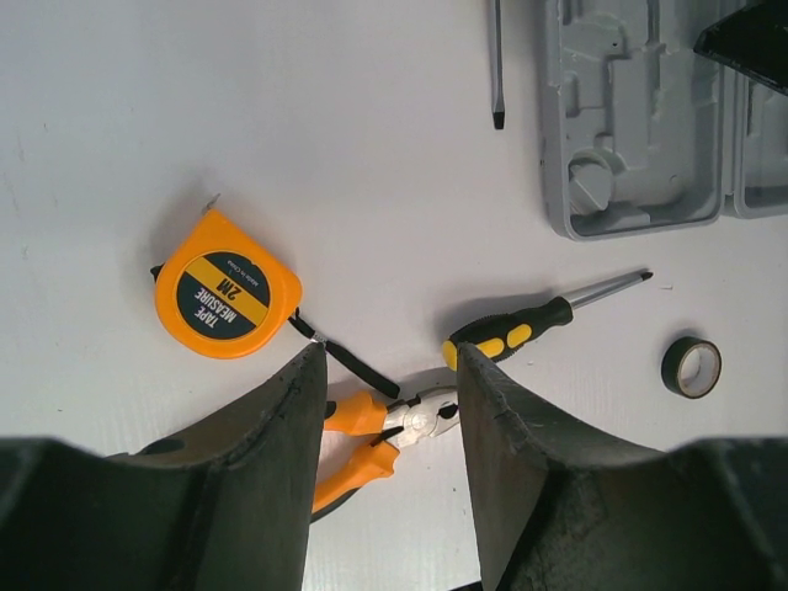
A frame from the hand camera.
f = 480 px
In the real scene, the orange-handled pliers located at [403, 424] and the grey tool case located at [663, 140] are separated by 23.1 cm, point to point.
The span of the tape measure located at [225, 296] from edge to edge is 5.6 cm.
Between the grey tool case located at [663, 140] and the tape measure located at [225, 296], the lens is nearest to the tape measure.
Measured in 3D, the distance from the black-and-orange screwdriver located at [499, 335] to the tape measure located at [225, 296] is 14.2 cm.
